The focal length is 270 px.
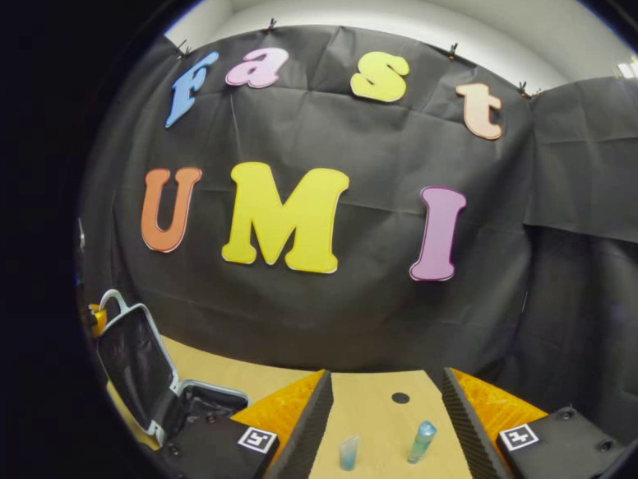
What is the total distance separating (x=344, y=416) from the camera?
53.9 centimetres

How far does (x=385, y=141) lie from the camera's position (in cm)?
72.3

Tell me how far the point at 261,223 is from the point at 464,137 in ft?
2.394

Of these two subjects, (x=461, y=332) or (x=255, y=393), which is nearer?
(x=255, y=393)

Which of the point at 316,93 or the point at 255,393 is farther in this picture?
the point at 316,93

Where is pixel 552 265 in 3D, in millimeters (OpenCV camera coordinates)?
(806, 92, 627)

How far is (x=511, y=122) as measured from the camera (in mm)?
718

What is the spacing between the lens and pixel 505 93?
0.717 metres

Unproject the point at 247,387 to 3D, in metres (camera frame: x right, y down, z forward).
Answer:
(-0.254, 0.485, 0.647)

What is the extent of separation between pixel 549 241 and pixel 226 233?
43.67 inches

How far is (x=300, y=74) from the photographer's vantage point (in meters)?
0.723

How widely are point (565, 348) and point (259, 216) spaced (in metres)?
1.099

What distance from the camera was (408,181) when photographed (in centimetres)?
71.5

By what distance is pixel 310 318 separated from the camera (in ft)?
2.403

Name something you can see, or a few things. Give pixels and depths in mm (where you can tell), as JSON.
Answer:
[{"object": "teal bottle", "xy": [423, 441], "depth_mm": 303}, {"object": "small pale blue tube", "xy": [349, 453]}]

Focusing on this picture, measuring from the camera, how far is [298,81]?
724mm

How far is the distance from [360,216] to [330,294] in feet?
0.862
